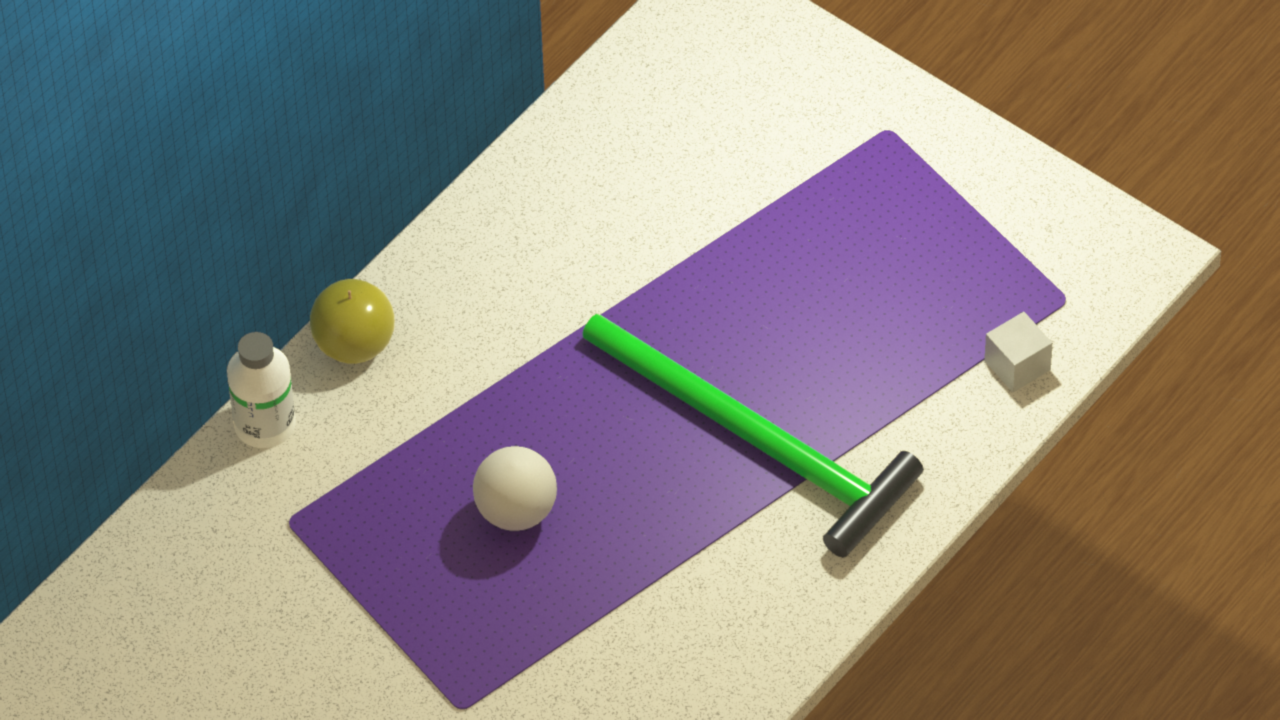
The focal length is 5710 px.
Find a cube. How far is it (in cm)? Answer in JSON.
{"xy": [1018, 352], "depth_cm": 497.7}
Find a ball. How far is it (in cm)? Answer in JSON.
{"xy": [514, 488], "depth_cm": 487.0}
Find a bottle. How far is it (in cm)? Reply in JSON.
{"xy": [261, 392], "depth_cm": 491.6}
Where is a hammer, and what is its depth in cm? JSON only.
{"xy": [768, 437], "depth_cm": 494.7}
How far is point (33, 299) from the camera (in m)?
5.096
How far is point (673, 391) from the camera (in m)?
4.988
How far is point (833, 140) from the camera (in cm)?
516.8
